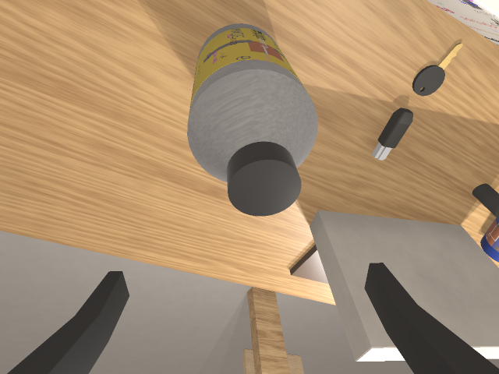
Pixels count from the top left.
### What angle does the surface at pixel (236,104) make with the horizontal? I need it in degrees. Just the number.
54

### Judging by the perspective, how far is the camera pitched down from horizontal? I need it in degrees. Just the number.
50

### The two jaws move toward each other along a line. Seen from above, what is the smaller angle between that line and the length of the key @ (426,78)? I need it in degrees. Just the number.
82

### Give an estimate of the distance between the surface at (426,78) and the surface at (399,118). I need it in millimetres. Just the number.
37

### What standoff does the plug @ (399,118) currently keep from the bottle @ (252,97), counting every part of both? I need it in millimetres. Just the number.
109

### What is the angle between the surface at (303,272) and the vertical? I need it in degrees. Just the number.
90

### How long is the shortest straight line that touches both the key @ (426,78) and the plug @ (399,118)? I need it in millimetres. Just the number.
14

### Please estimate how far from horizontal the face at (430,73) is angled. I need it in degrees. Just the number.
0

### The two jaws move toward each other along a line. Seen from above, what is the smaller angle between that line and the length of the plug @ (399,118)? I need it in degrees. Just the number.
75

